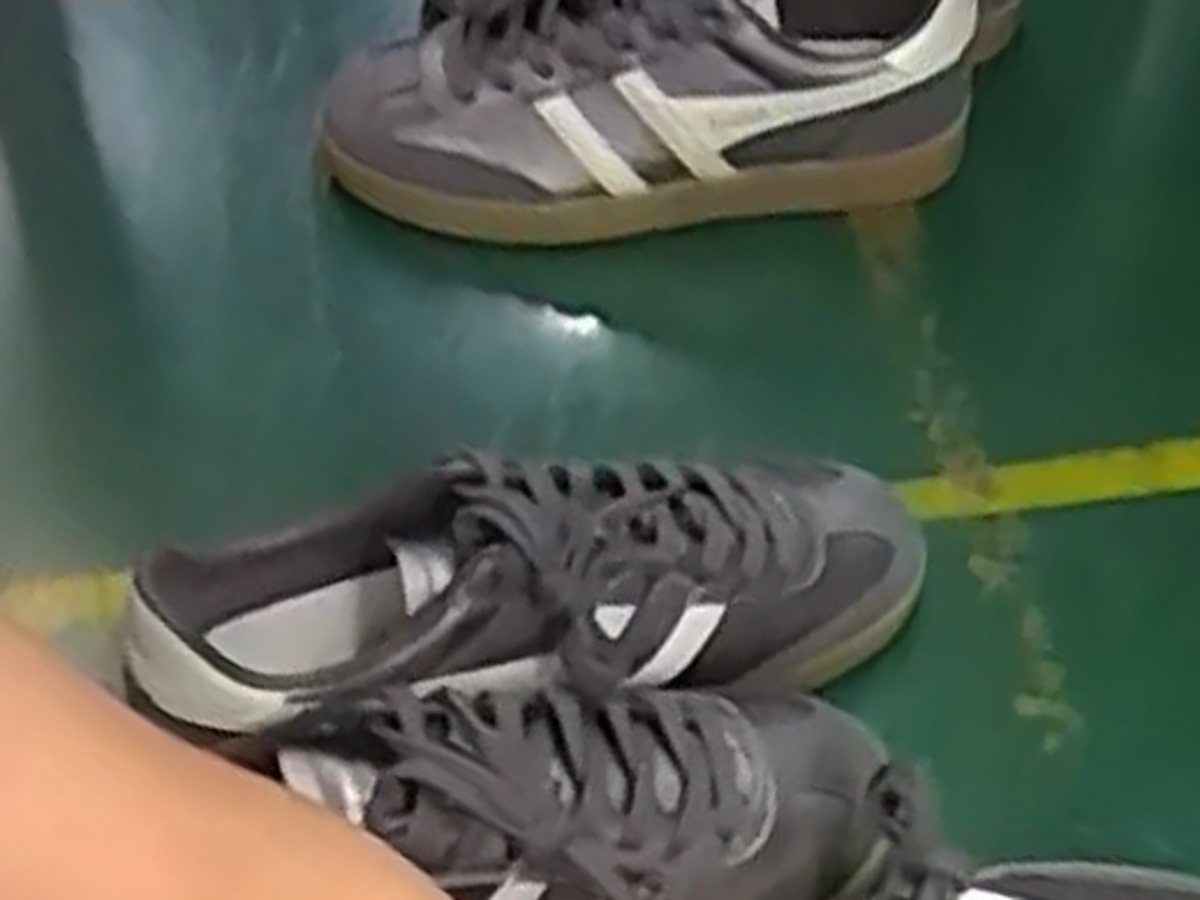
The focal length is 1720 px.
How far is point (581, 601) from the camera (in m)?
0.510
